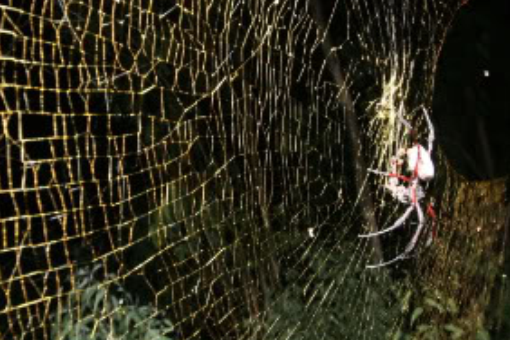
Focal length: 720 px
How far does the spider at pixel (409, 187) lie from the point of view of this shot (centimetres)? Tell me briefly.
Around 41.4 cm.

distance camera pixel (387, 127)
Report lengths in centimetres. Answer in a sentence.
I'd estimate 43.3 cm.

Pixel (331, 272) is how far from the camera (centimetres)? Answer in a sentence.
Pixel (331, 272) sits about 44.8 cm away.

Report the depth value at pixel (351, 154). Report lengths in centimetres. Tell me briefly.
Somewhere near 42.5 cm.

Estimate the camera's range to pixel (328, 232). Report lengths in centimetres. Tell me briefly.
43.0 cm or so.

